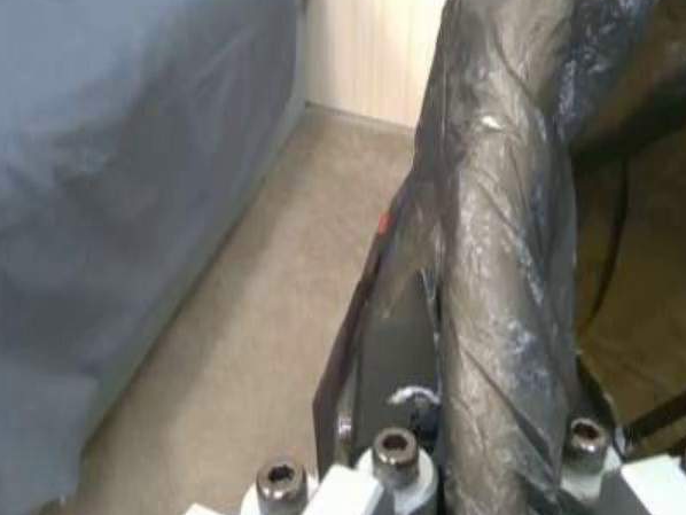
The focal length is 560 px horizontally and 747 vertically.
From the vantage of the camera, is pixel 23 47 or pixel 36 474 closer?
pixel 36 474

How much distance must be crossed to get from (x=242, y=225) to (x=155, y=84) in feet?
1.11

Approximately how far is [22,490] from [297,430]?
28.9cm

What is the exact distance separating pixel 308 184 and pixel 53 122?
0.51 m

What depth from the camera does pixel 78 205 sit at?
0.48 m

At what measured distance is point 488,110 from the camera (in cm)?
9.7

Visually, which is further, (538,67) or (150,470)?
(150,470)

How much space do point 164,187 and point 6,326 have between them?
8.01 inches

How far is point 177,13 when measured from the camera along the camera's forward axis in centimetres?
60.8

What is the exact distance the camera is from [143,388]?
0.69 m

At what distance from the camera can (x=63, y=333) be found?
1.571 ft

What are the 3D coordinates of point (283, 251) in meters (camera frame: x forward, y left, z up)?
(0.846, 0.085, 0.004)

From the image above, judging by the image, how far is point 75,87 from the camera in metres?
0.49

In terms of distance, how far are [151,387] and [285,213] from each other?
0.30 m

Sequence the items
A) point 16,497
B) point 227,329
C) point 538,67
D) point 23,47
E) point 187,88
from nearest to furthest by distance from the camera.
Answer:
point 538,67
point 16,497
point 23,47
point 187,88
point 227,329

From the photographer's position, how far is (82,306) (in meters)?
0.50

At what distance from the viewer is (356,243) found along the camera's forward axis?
0.86 metres

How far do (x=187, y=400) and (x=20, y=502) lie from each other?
250 millimetres

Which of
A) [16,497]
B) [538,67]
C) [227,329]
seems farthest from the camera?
[227,329]

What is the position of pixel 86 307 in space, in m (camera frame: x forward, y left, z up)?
(0.505, 0.221, -0.034)

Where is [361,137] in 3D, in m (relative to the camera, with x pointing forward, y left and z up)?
(1.042, -0.037, 0.161)

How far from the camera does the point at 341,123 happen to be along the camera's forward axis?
1.08m
